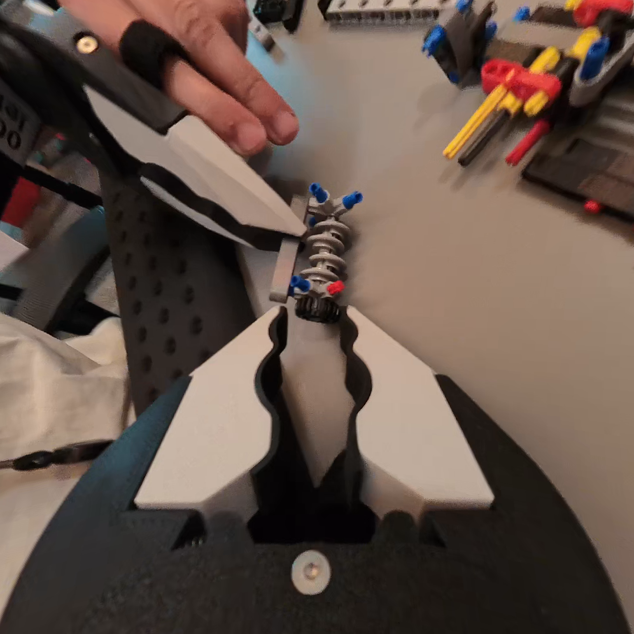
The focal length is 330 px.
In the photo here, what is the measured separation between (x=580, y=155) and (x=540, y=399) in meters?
0.085

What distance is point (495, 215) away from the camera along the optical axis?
0.137 m

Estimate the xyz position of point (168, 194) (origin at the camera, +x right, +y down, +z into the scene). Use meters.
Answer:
(-0.078, -0.062, 0.181)

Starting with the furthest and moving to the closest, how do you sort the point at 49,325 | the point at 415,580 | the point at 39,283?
the point at 39,283 > the point at 49,325 > the point at 415,580

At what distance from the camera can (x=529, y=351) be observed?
0.118 meters

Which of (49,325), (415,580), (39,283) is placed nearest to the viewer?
(415,580)

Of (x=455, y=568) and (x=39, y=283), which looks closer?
(x=455, y=568)

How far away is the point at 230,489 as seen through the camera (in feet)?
0.205

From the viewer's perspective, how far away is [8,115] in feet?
0.567

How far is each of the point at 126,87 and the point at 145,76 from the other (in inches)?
0.54

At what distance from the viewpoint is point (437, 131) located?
0.523 feet

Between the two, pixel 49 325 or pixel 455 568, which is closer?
pixel 455 568

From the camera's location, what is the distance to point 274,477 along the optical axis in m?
0.074

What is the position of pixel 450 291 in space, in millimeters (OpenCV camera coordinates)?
(55, -9, 139)

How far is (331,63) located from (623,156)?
0.530 feet

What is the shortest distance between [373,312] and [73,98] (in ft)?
0.519

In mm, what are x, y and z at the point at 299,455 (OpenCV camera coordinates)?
(-8, 67, 151)

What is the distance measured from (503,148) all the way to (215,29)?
0.126 meters

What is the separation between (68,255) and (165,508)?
1.499ft

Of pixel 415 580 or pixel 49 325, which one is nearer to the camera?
pixel 415 580

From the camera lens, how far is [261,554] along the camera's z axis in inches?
1.91

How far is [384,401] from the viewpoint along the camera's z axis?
84 mm

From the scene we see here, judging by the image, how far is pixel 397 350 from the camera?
10.3 cm
